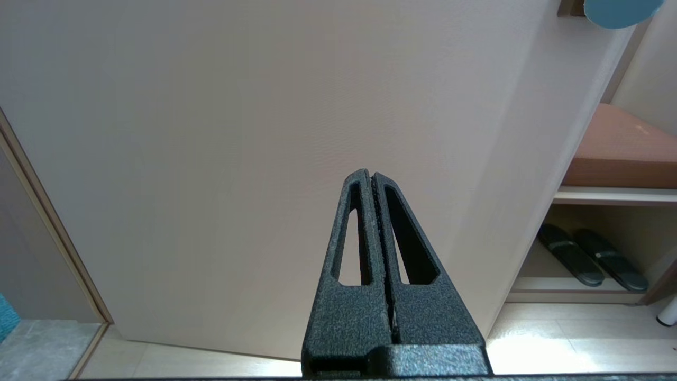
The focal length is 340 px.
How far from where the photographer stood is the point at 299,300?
0.794 m

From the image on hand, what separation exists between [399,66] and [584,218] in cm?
126.7

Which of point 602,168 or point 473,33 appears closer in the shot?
point 473,33

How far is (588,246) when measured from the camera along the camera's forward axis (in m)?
1.235

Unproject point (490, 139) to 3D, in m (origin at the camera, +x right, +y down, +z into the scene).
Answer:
(0.237, -0.087, 0.543)

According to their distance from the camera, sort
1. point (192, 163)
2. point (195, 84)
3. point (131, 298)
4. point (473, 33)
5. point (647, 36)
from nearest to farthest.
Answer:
point (473, 33) < point (195, 84) < point (192, 163) < point (131, 298) < point (647, 36)

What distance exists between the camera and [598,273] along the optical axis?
1139mm

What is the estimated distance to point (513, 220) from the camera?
2.065 ft

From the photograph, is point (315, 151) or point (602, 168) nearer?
point (315, 151)

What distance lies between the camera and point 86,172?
0.632m

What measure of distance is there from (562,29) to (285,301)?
71.7 cm

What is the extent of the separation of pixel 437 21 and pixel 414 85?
87 millimetres

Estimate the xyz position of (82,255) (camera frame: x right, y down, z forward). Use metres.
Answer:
(-0.580, 0.135, 0.763)

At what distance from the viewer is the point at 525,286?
3.670 feet

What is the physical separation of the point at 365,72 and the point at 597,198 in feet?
2.529

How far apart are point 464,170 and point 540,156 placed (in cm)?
12.0

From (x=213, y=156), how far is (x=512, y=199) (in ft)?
1.724

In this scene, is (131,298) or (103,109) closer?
(103,109)

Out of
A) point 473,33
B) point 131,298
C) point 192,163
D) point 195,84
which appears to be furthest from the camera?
point 131,298

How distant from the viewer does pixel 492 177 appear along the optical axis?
1.905 ft

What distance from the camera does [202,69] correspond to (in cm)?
50.9

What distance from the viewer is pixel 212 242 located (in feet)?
2.320

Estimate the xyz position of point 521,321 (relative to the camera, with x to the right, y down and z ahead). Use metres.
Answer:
(0.568, 0.398, 1.073)
